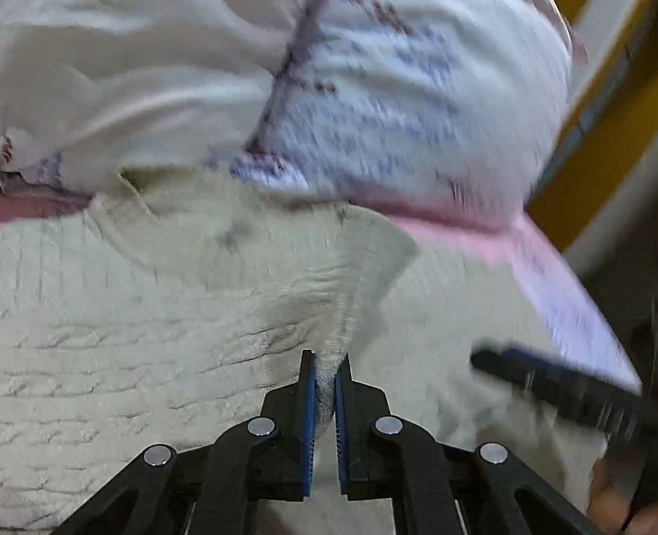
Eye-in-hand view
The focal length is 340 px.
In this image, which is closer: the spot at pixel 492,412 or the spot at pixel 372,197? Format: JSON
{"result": "spot at pixel 492,412"}
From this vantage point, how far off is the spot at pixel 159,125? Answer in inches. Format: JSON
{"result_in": 6.5}
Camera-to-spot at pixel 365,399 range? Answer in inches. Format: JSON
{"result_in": 3.6}
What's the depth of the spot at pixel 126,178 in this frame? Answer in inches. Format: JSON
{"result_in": 6.7}
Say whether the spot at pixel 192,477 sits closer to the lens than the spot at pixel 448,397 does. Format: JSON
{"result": true}
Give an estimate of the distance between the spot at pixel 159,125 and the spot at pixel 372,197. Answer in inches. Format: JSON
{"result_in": 7.5}
